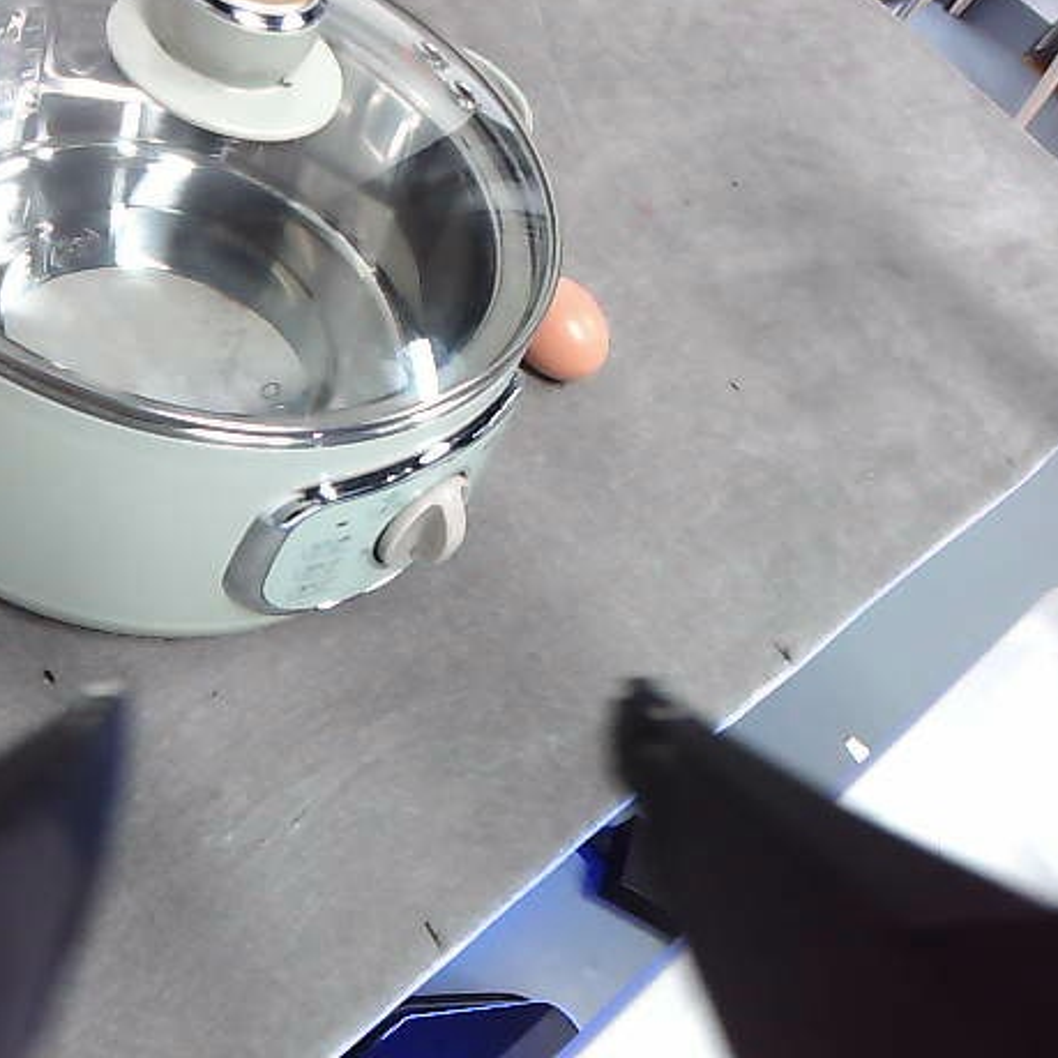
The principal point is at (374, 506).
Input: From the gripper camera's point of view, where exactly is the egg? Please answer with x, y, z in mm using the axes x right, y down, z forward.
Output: (96, -79, 513)
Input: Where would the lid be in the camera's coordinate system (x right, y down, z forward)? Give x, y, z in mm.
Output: (-75, -133, 443)
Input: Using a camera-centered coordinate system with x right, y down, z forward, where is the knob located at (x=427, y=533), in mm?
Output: (17, 9, 339)
